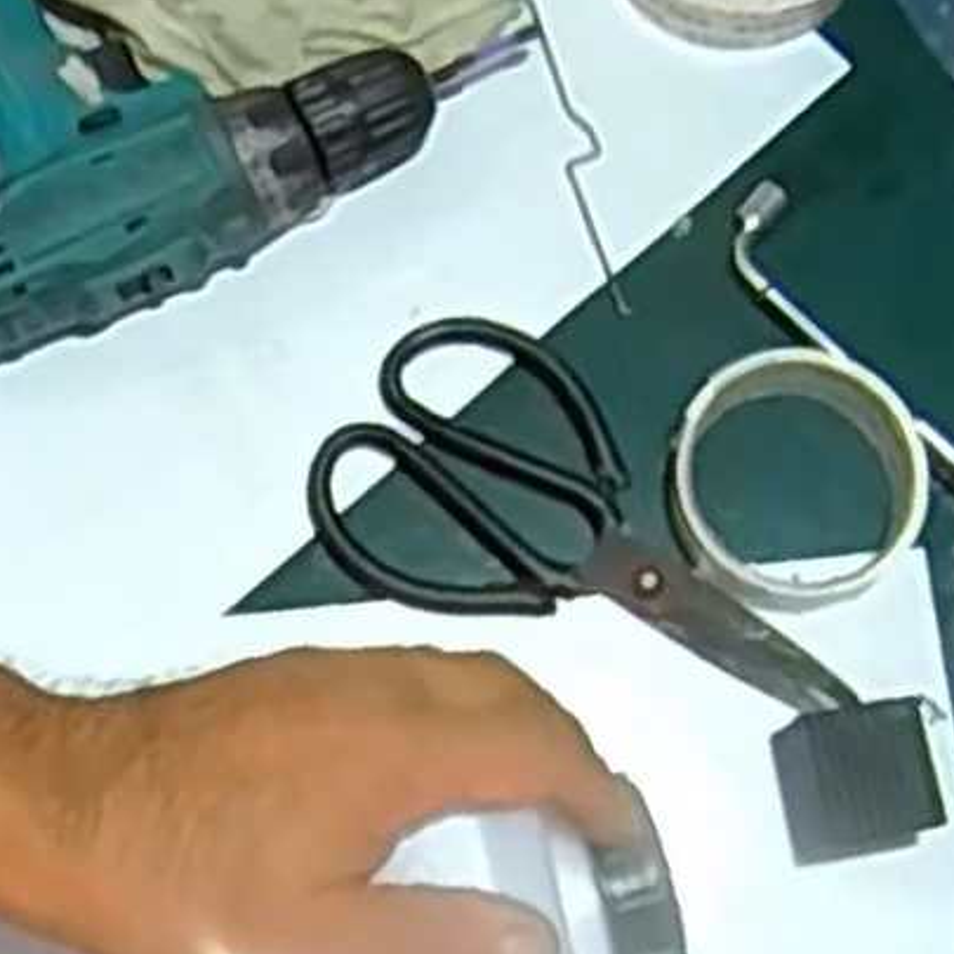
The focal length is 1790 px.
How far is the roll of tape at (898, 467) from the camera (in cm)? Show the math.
Edges: (800, 347), (800, 613)
Real span: about 9.1 cm
Span in the image = 613 - 347 = 266 px
Distance = focal length * real span / span in the image = 1790 * 9.1 / 266 = 61.2 cm
